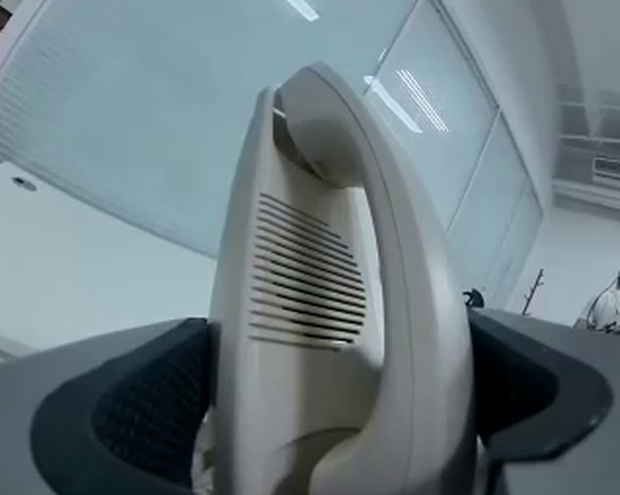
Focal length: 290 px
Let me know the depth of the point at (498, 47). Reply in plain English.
The point at (498, 47) has a depth from the camera of 55 inches.
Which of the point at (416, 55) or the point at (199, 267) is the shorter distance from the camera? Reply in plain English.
Comparing the point at (416, 55) and the point at (199, 267), the smaller distance from the camera belongs to the point at (199, 267).
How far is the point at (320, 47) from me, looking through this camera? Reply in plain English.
The point at (320, 47) appears at a camera distance of 34 inches.
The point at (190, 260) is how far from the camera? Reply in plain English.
The estimated depth of the point at (190, 260) from the camera is 34 inches.
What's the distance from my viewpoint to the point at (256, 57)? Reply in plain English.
From the viewpoint of this photo, the point at (256, 57) is 31 inches away.
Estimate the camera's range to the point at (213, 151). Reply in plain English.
From the lens, the point at (213, 151) is about 33 inches away.
